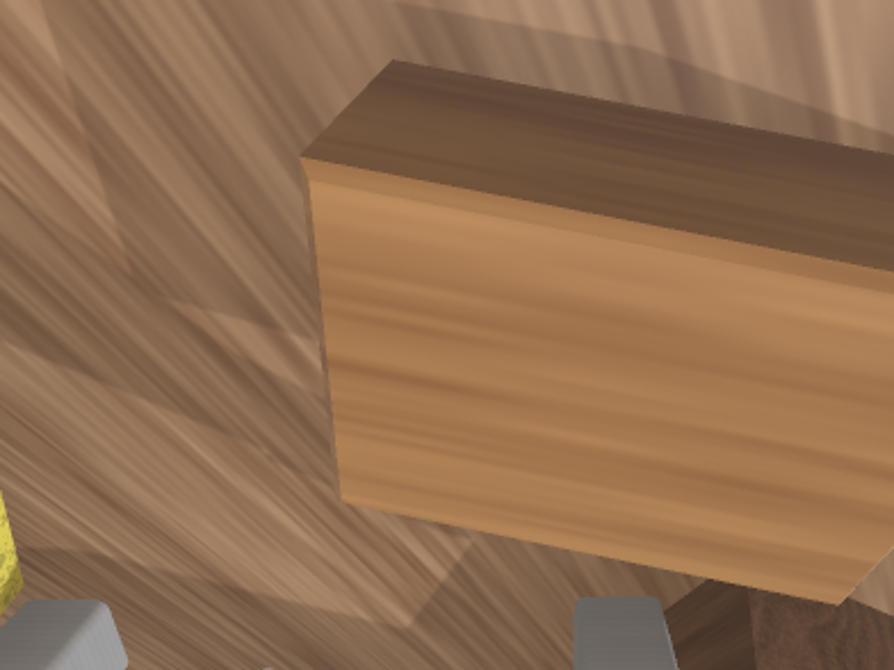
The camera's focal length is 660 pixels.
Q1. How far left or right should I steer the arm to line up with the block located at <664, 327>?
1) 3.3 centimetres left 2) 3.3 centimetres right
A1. 2

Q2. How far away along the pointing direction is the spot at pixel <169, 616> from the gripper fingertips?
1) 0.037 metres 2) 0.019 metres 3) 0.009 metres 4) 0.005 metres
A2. 1

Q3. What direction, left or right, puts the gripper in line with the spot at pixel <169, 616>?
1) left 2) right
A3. 1

